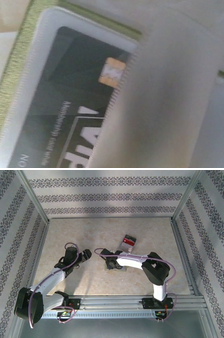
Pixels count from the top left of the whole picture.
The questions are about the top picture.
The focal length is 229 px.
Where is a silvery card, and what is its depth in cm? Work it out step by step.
Pixel: (148, 125)
Edges: (105, 114), (193, 147)
Size in pixels = sqrt((193 - 105)**2 + (147 - 114)**2) = 94 px
Actual size ~ 4.1 cm
Distance from the camera = focal length * actual size / size in pixels = 229 * 4.1 / 94 = 10.0 cm
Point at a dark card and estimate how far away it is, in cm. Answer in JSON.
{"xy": [55, 130], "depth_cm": 9.5}
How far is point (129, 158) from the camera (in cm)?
9.3
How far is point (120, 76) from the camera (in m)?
0.095
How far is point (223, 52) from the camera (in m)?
0.108
